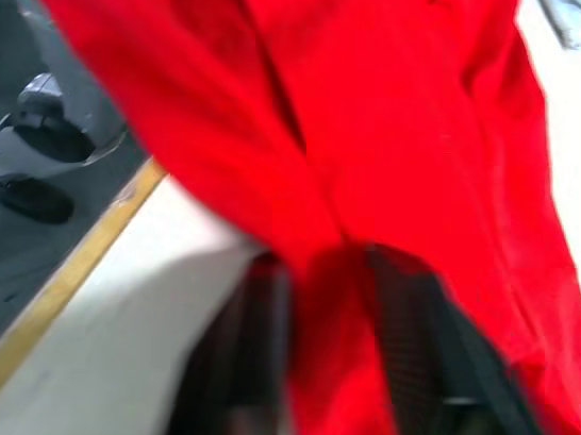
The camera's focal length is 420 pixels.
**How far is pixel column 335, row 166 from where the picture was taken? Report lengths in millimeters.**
105

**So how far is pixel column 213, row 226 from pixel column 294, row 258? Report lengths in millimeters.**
20

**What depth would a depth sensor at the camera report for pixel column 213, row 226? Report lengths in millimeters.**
96

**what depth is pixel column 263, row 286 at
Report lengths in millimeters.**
81

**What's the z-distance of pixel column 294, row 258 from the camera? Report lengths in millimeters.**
95

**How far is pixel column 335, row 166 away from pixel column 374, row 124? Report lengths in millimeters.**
17

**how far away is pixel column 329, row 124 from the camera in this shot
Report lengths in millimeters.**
106

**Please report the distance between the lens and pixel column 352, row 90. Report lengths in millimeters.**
109

